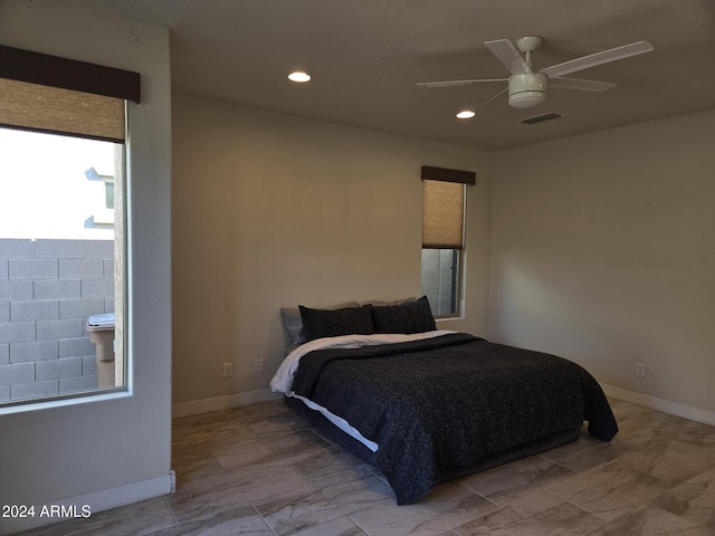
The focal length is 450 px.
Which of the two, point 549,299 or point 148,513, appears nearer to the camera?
point 148,513

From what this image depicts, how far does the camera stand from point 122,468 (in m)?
2.36

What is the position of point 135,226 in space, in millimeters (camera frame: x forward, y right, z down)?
(2369, -1164, -220)

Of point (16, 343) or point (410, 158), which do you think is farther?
point (410, 158)

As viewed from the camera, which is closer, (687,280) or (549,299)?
(687,280)

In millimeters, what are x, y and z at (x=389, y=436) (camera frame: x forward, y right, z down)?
(2518, 178, 938)

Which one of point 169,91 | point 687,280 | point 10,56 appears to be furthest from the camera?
point 687,280

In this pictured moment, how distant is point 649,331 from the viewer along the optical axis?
4031 millimetres

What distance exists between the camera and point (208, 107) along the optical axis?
3.62 m

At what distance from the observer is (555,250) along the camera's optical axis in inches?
188

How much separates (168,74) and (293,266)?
2008 millimetres

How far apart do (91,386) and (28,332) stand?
15.9 inches

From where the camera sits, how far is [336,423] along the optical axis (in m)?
3.04

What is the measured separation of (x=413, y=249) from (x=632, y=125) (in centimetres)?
232

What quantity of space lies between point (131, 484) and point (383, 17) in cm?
275

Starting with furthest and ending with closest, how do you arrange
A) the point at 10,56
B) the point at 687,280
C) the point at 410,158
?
the point at 410,158, the point at 687,280, the point at 10,56

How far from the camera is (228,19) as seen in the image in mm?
2314

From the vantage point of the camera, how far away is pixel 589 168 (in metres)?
4.45

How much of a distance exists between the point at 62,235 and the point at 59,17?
1.06 meters

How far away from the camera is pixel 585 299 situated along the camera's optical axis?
4.51 metres

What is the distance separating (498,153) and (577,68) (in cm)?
323

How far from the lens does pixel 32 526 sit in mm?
2176

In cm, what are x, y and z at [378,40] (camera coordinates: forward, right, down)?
(251, 11, -126)
